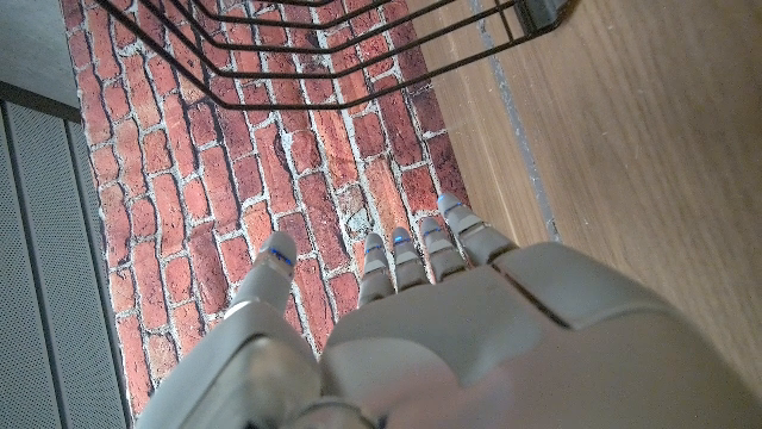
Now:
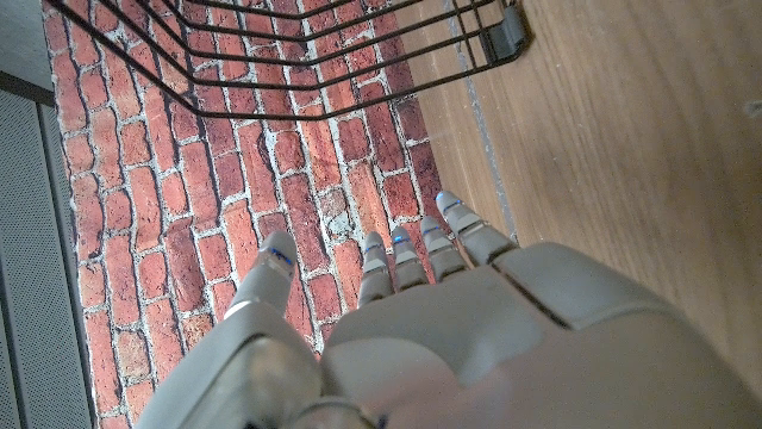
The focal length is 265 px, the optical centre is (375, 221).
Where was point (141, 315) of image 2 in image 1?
[168, 318]
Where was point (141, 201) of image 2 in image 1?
[164, 208]
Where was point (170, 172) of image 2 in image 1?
[191, 177]
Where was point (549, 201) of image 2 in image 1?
[597, 181]
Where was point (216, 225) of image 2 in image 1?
[236, 228]
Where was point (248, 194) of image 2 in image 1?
[266, 196]
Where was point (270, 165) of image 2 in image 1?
[287, 165]
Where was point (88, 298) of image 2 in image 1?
[119, 303]
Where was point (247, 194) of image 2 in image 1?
[265, 196]
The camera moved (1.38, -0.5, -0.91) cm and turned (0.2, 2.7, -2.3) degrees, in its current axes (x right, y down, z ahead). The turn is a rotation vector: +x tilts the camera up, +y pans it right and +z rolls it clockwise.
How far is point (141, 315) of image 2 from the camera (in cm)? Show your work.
Match in image 1: (168, 318)
Lens distortion: small, but non-square pixels can throw off triangulation
Depth: about 55.2 cm
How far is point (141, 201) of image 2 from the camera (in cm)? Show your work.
Match in image 1: (164, 208)
Lens distortion: small
Corrected for the turn = (164, 208) rotated by (-0.2, -2.7, 2.3) degrees = (144, 199)
Disparity in x = 144 - 141 = 3 px, too small to triangulate
Depth: about 58.8 cm
